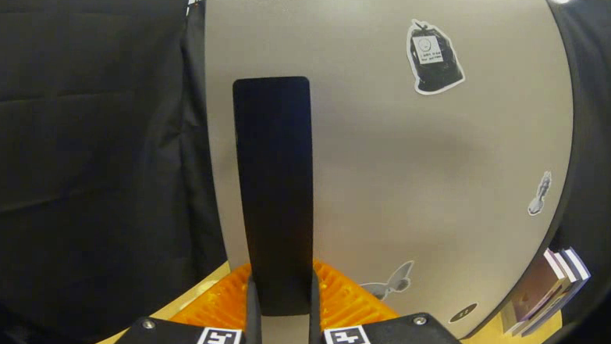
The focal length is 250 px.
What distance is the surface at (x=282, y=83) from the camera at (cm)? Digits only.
9.7
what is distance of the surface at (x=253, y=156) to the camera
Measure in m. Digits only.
0.102
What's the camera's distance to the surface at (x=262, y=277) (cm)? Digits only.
11.8
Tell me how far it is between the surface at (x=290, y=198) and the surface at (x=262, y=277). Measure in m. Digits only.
0.052
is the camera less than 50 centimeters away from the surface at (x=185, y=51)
No.
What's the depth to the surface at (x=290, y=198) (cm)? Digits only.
11.0
